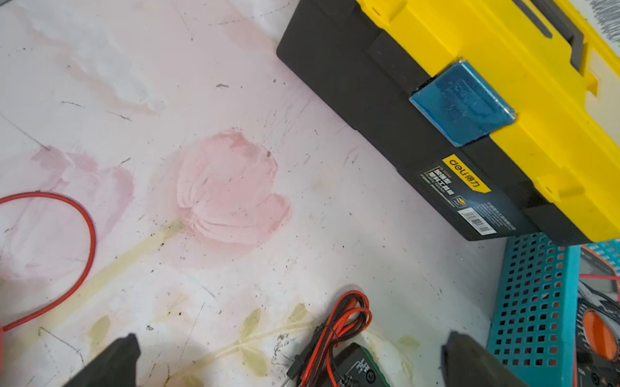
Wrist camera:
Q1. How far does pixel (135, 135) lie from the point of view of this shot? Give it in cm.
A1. 28.1

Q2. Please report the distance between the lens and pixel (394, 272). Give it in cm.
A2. 36.5

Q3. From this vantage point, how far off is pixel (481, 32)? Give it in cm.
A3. 24.1

